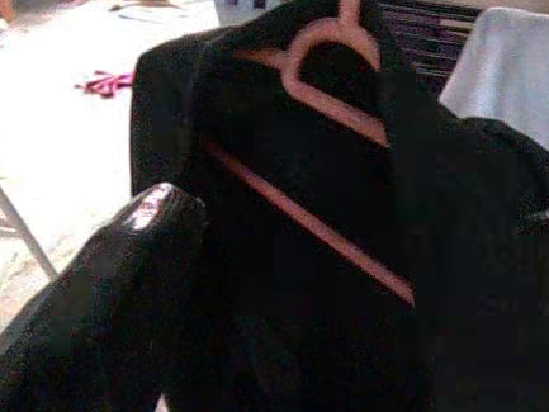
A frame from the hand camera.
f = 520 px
What's the z-distance of pixel (455, 184) from the camera in cm? Number only.
Answer:
17.0
What distance is there between pixel (179, 254) and pixel (369, 287) in cm? Number only.
Answer:
16.9
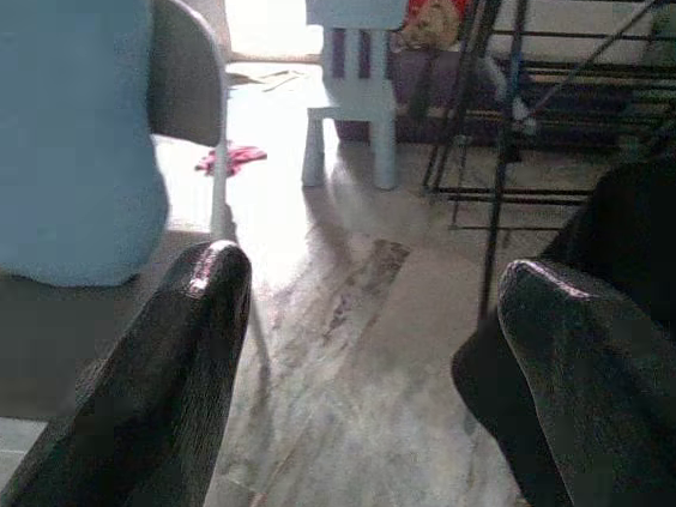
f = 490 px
What's the z-distance of pixel (108, 166) from the camera in cm? Number only.
Answer:
57.9
What distance is there between pixel (108, 166) and pixel (470, 496) in cm? Number only.
Answer:
74.3
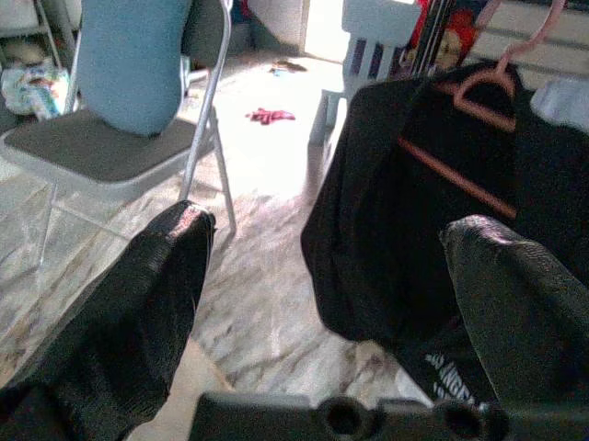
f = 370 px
What's the z-distance of pixel (114, 145) from the camera in cm? Number only.
Answer:
82.8
What distance is there between pixel (134, 132) and pixel (565, 220) in cm? Number only.
Answer:
85.7
